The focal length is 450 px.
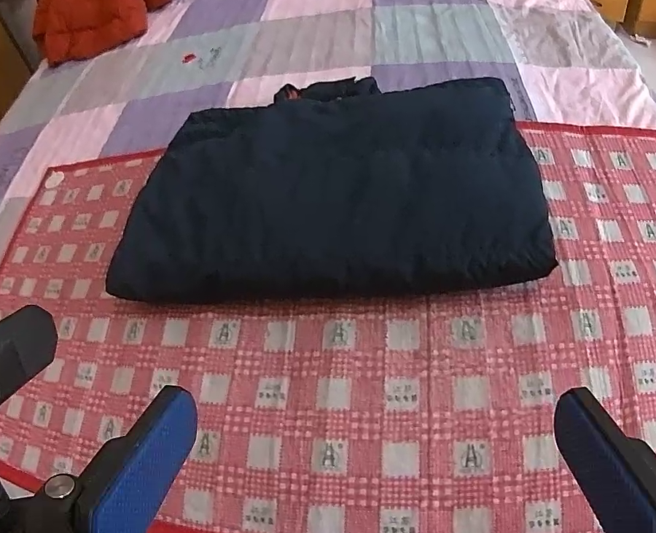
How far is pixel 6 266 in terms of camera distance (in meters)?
0.83

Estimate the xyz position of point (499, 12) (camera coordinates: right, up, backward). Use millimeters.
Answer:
(440, 685, -1009)

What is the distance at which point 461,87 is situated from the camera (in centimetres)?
65.7

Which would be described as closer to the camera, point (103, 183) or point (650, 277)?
point (650, 277)

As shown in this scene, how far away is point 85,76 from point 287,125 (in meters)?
1.02

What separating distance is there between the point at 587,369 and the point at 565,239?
8.15 inches

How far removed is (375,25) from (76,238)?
2.866 ft

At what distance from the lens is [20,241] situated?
2.823 feet

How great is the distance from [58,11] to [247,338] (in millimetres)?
1591

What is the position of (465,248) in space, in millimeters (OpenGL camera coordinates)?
(170, 23, -542)

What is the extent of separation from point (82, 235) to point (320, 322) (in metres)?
0.55

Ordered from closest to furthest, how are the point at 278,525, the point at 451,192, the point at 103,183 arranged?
1. the point at 278,525
2. the point at 451,192
3. the point at 103,183

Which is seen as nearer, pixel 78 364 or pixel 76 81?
pixel 78 364

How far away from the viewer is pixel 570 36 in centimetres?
92.3

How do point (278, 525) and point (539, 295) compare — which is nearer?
point (278, 525)

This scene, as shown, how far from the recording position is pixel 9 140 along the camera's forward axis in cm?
117.0

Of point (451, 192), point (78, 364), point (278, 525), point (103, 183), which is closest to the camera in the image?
point (278, 525)

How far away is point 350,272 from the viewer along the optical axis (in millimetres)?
573

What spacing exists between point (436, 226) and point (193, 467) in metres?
0.45

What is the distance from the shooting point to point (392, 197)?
584mm

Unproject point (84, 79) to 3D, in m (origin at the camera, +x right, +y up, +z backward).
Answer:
(-0.821, 0.605, -1.245)

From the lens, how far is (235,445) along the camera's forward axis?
21.74 inches

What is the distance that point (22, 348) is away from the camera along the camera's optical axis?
0.433ft
